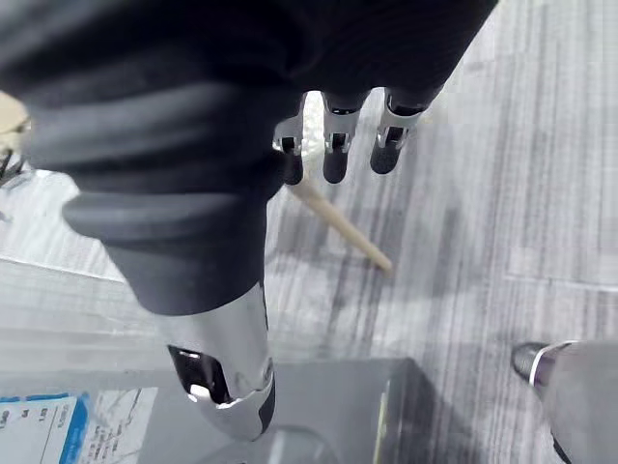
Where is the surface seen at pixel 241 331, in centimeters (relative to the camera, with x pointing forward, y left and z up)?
(6.1, 1.2, -1.8)

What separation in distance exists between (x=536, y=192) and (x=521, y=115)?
17.1cm

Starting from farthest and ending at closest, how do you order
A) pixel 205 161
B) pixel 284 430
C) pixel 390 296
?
pixel 390 296 > pixel 284 430 > pixel 205 161

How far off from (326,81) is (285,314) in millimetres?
715

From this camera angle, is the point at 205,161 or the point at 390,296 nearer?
the point at 205,161

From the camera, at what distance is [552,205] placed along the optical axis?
51.3cm

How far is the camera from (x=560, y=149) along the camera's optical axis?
530mm

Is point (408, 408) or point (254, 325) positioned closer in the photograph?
point (254, 325)

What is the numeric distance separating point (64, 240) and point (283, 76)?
203.4 cm

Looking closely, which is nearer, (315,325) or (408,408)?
(408,408)

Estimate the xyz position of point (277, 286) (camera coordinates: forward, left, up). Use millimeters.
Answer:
(785, 61, -117)

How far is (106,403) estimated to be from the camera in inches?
5.41

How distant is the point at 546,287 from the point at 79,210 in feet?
2.059

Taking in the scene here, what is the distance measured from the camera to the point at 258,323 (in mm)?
65

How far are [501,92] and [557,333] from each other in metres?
0.485

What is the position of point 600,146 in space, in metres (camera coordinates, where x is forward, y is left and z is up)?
(0.499, -0.518, 0.166)

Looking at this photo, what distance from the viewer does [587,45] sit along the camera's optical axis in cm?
55.1

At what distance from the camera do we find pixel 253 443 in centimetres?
21.8

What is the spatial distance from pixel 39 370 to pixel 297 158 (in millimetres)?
165

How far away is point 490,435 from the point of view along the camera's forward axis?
1.536 ft

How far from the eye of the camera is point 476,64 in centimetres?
66.5

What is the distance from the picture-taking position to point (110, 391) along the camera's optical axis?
14.6 centimetres

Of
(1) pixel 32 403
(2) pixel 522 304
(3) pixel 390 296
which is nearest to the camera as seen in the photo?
(1) pixel 32 403
